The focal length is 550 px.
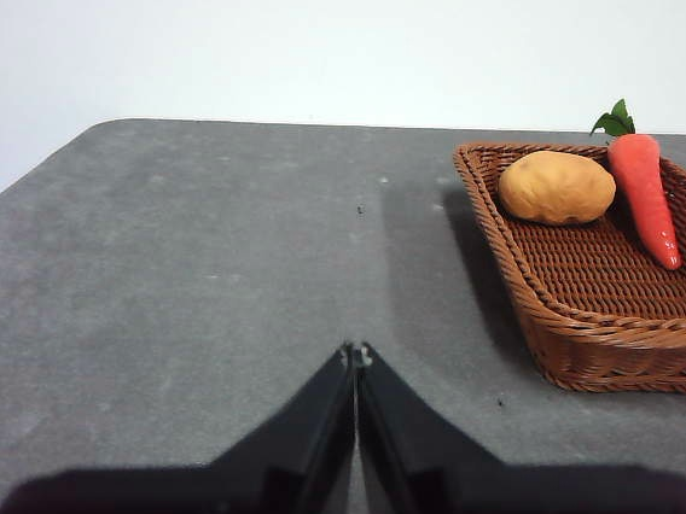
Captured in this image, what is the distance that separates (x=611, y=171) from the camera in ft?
1.564

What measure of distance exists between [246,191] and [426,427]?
0.481 meters

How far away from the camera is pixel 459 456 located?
0.263 ft

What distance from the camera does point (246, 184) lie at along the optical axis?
56.4cm

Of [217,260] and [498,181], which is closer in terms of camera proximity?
[217,260]

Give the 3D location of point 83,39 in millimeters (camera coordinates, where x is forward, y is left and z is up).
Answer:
(699, 326, 275)

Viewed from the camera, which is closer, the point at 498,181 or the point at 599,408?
the point at 599,408

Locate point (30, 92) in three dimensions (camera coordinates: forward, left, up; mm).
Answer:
(727, 407, 216)

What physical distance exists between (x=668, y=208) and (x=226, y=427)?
1.258ft

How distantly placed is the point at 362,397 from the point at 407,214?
419mm

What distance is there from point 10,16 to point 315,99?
15.25 inches

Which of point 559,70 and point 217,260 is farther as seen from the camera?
point 559,70

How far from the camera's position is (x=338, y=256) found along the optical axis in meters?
0.441

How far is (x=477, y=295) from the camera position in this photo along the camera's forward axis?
1.307 ft

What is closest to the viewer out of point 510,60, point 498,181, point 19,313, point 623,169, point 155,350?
point 155,350

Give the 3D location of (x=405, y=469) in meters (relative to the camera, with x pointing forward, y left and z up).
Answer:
(0.077, -0.009, -0.030)

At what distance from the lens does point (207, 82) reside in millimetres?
726

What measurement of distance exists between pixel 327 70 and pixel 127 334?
1.611 ft

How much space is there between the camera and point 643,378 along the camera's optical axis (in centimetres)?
30.1

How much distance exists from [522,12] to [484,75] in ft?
0.283

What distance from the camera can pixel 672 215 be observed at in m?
0.438

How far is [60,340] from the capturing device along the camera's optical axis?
340mm

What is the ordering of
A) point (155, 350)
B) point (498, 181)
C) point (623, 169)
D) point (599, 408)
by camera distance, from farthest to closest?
1. point (498, 181)
2. point (623, 169)
3. point (155, 350)
4. point (599, 408)
